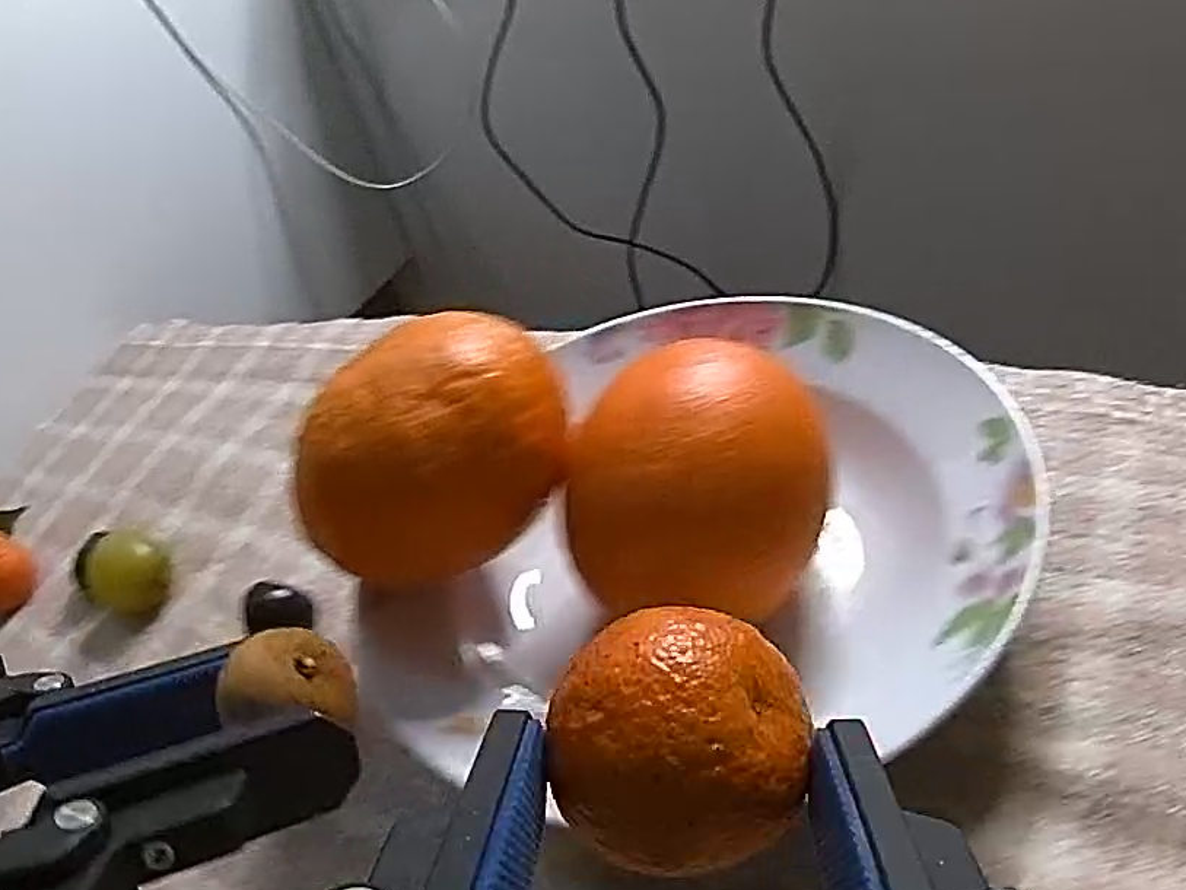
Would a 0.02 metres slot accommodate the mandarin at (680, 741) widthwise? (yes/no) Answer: no
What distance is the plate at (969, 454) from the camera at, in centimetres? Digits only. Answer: 22
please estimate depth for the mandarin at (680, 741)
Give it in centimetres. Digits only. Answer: 11
